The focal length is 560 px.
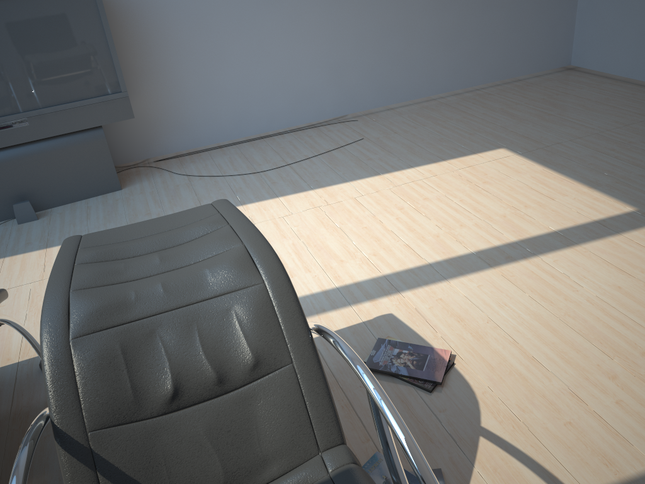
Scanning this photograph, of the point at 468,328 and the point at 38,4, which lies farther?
the point at 38,4

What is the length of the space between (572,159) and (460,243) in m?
1.39

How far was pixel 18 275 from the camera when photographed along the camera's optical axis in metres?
3.25

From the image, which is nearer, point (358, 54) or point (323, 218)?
point (323, 218)

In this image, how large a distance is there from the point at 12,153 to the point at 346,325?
2782mm

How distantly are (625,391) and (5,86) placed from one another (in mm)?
3922

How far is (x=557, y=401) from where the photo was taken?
6.60ft

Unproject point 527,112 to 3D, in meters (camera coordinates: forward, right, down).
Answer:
(4.80, 1.76, -1.11)

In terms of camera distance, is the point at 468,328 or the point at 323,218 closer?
the point at 468,328

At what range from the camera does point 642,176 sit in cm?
351

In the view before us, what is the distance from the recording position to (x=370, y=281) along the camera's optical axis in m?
2.81

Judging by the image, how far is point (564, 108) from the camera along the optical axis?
4782 millimetres

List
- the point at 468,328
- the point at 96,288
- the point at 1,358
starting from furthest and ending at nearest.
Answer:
the point at 1,358, the point at 468,328, the point at 96,288

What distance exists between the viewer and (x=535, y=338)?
7.60 ft

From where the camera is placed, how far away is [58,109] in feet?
12.7

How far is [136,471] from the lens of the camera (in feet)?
4.59

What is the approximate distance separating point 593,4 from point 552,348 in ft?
14.6

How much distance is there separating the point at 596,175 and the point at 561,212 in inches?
23.2

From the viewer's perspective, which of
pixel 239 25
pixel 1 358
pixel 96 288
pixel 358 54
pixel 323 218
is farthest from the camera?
pixel 358 54

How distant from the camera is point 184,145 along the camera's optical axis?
475cm

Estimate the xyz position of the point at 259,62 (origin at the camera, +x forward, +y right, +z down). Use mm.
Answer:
(4675, -525, -1500)

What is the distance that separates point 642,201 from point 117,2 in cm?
379

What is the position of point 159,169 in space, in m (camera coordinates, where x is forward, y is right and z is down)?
(4.53, -1.32, -0.59)
